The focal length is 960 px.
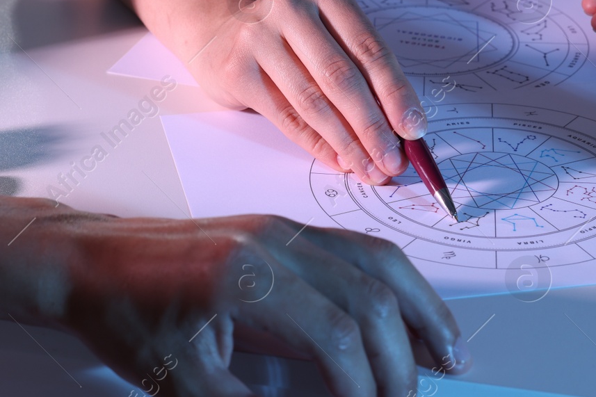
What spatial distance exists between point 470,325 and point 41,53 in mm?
462

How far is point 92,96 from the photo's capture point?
767 mm

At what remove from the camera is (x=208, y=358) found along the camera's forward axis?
484mm

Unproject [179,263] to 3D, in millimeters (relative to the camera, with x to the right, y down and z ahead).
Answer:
(-61, 33, 509)

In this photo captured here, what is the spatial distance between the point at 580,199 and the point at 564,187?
0.7 inches

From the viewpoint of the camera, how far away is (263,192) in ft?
2.16

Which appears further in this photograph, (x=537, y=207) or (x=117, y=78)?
(x=117, y=78)

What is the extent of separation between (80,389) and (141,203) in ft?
0.42

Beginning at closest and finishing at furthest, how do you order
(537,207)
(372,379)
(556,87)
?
(372,379)
(537,207)
(556,87)

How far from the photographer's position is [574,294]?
56 centimetres

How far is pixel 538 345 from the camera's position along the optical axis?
53 cm

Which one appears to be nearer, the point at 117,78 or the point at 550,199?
the point at 550,199

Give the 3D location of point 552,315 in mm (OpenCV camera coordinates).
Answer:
(146, 67, 548)

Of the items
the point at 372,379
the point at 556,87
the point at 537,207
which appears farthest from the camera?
the point at 556,87

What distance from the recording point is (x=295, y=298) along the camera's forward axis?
490mm

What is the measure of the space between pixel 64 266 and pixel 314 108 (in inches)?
8.9

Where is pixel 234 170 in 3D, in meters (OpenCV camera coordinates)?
(-0.04, -0.02, 0.68)

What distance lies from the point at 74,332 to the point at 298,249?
0.13 meters

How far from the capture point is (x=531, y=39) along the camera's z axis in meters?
0.86

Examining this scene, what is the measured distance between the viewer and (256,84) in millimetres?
725

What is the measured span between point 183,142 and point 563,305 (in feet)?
1.00

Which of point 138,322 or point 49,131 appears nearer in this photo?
point 138,322

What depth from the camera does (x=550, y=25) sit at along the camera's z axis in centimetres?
89
